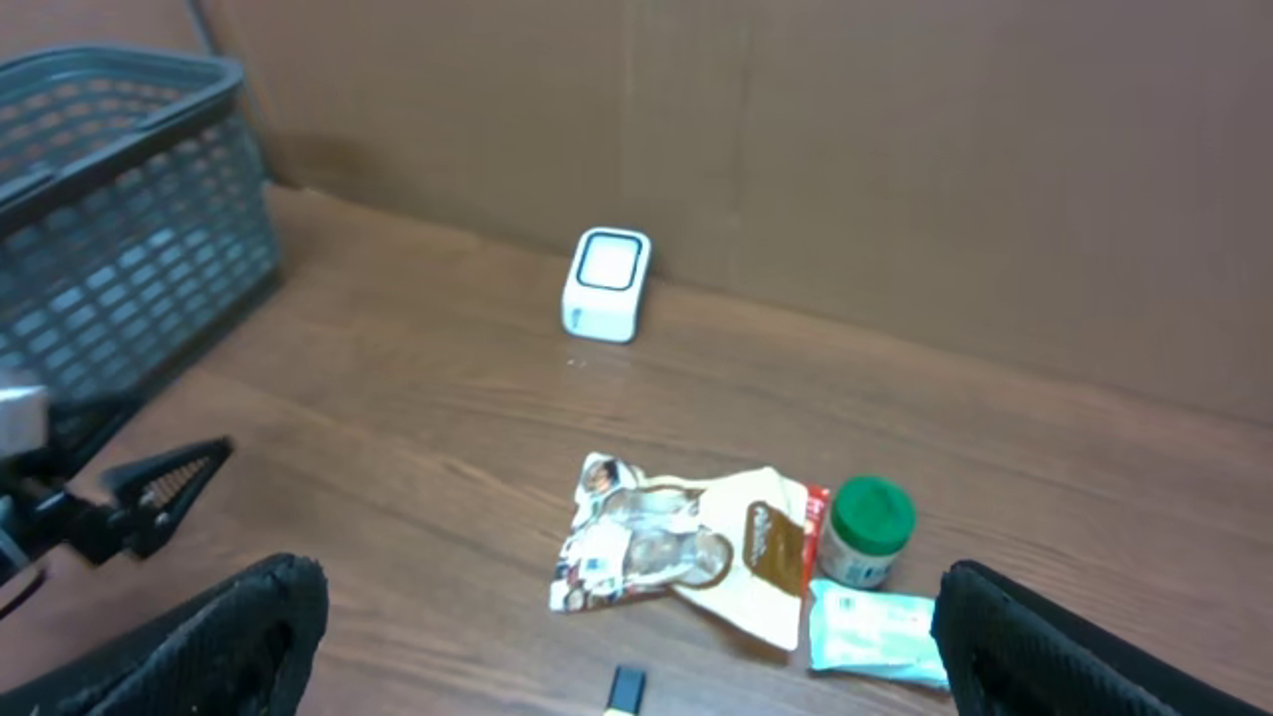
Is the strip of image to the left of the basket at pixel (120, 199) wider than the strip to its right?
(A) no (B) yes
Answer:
(A) no
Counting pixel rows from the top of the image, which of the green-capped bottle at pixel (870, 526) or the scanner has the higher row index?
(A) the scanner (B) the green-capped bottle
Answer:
(B) the green-capped bottle
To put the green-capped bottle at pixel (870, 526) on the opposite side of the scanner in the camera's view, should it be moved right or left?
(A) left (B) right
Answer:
(A) left
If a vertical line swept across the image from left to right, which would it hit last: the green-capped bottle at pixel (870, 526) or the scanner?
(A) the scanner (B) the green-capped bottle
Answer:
(B) the green-capped bottle
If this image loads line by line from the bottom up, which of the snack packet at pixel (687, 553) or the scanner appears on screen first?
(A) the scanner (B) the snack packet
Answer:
(B) the snack packet
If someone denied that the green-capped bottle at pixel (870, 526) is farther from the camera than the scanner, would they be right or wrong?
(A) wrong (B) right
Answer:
(B) right
